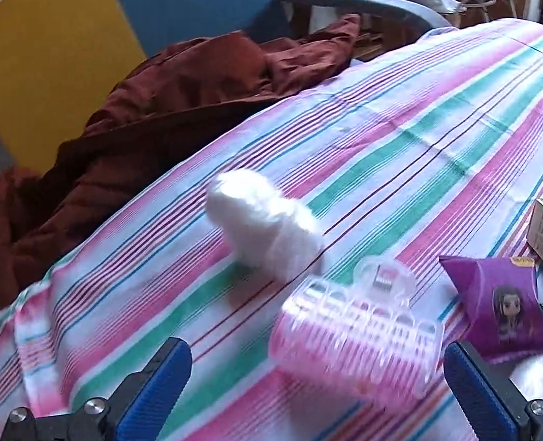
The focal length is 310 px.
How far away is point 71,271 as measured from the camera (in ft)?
0.708

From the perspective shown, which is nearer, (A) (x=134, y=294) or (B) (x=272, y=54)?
(A) (x=134, y=294)

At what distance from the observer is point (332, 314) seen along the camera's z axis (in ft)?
0.383

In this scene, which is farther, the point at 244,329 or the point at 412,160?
the point at 412,160

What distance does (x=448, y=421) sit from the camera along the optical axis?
0.101 metres

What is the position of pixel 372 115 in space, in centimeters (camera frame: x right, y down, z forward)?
(7.9, -8.6, 23.2)

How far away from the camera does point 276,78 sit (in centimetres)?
34.5

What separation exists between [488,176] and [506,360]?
13.0 cm

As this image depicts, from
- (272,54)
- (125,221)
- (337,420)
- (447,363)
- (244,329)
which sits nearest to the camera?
(447,363)

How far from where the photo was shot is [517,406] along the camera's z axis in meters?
0.052

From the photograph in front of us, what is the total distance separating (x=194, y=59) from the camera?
1.065 ft

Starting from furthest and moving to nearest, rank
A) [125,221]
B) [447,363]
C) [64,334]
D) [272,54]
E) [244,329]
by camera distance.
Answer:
1. [272,54]
2. [125,221]
3. [64,334]
4. [244,329]
5. [447,363]

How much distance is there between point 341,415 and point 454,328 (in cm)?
7.0

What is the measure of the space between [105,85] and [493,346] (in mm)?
764

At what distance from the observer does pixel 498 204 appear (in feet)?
0.523

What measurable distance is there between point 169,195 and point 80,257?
94 millimetres

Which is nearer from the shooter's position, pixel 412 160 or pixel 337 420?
pixel 337 420

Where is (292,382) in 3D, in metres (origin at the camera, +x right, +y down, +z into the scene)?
(0.008, 0.075, 0.131)

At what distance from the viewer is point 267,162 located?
0.225 metres

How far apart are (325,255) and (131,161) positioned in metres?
0.240

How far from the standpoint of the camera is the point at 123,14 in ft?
1.709

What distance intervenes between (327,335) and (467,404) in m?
0.058

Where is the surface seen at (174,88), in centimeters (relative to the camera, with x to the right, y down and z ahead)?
(-11.3, -15.0, 32.1)
